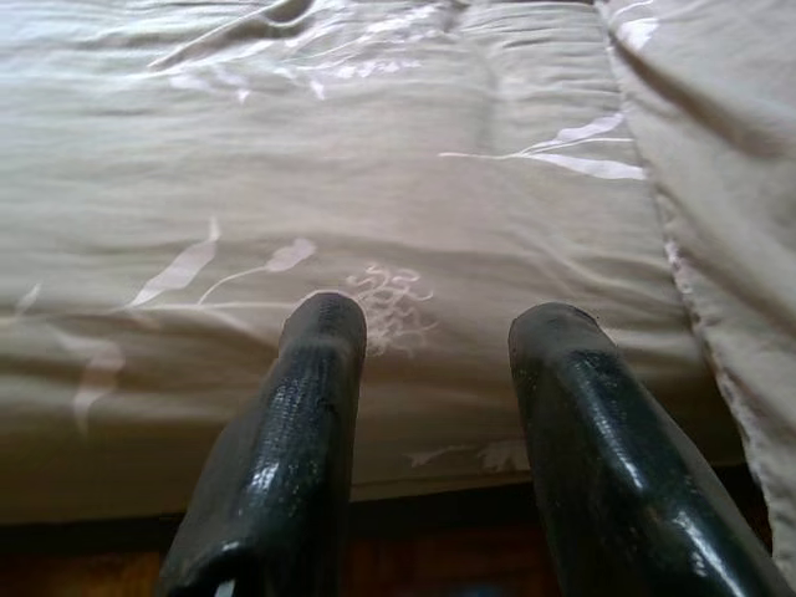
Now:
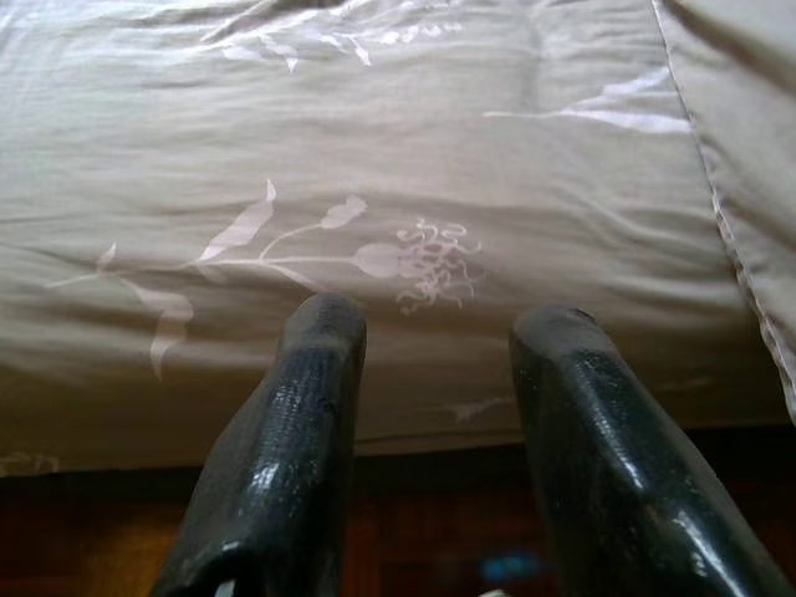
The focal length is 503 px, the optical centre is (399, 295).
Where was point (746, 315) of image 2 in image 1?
[702, 367]
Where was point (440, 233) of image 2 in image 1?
[392, 279]
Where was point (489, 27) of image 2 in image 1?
[447, 66]
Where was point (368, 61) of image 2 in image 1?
[322, 95]
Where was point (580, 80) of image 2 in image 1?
[536, 122]
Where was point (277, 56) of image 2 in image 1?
[228, 87]
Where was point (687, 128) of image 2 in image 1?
[641, 176]
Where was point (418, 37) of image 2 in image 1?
[375, 73]
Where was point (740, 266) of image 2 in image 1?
[697, 318]
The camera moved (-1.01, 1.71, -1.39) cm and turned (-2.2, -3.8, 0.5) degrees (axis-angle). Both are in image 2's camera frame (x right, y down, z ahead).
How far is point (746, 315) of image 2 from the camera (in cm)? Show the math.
In image 1: (702, 367)
Lens distortion: small
Without the rotation = (702, 367) rotated by (2.2, 3.8, -0.5) degrees = (748, 347)
Parallax in y = 347 - 315 = 32 px
Pixels from centre = 347 - 295 = 52 px
Depth = (focal length * move down - pixels from centre * move ahead) / parallax = (503 * 1.71 - 52 * (-1.39)) / 32 = (860.13 - (-72.28)) / 32 = 932.41 / 32 = 29.1 cm
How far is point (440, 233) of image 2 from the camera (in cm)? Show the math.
In image 1: (392, 279)
Lens distortion: small
Without the rotation = (392, 279) rotated by (2.2, 3.8, -0.5) degrees = (425, 260)
Parallax in y = 260 - 233 = 27 px
Pixels from centre = 260 - 295 = -35 px
Depth = (focal length * move down - pixels from centre * move ahead) / parallax = (503 * 1.71 - (-35) * (-1.39)) / 27 = (860.13 - 48.65) / 27 = 811.48 / 27 = 30.1 cm
